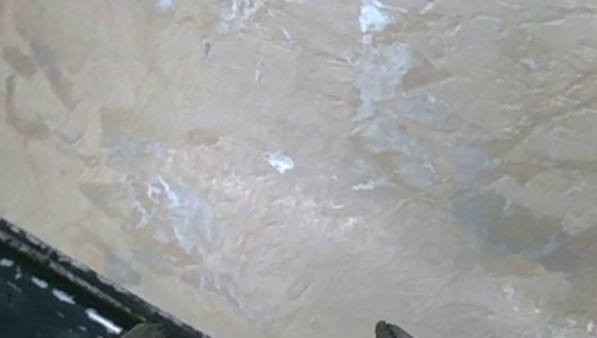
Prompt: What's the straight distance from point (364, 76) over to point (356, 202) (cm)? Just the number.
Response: 3.8

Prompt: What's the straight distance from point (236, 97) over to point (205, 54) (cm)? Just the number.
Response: 1.8

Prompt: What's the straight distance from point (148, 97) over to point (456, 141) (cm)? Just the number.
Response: 11.0

